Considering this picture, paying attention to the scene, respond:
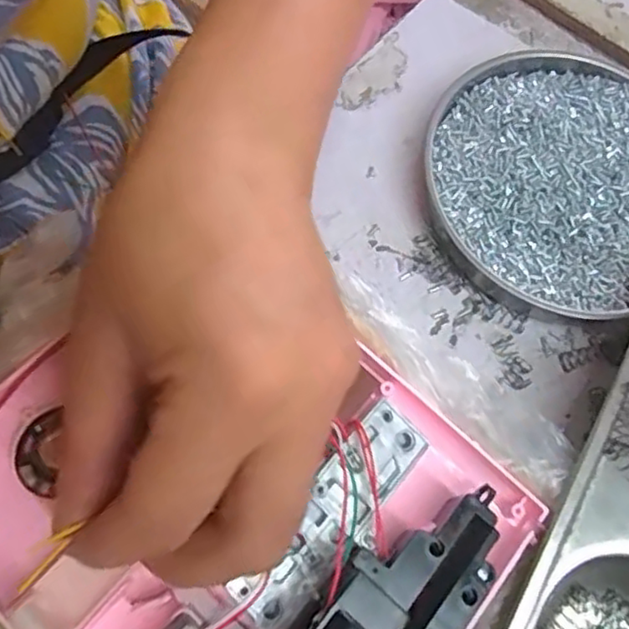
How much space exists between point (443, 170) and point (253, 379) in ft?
0.564

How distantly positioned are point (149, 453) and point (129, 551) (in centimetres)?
2.9

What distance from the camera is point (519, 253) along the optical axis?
0.287 metres

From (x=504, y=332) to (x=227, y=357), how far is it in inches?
6.48

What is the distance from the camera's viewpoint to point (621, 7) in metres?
0.338

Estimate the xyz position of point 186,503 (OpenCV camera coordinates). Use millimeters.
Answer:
(-30, 44, 169)

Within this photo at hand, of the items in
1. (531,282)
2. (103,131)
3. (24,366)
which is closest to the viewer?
(24,366)

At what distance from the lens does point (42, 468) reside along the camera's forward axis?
22.7 centimetres

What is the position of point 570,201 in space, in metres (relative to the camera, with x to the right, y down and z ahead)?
(0.120, -0.053, 0.297)

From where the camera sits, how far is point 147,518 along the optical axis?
6.69 inches

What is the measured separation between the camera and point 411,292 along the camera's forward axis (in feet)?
0.963

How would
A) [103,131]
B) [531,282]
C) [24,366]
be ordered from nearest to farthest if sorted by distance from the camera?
[24,366]
[531,282]
[103,131]

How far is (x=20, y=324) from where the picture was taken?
247mm

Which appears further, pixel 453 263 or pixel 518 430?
pixel 453 263

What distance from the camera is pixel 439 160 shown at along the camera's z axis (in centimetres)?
29.3

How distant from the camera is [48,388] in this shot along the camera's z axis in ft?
0.795

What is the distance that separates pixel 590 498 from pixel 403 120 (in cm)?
19.0

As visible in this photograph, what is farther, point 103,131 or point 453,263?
point 103,131

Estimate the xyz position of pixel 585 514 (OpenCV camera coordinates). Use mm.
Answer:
(93, 67, 228)

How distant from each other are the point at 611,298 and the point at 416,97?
136 millimetres

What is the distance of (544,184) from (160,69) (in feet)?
0.757

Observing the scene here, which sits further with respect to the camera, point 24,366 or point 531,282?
point 531,282

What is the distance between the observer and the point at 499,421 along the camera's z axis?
241mm
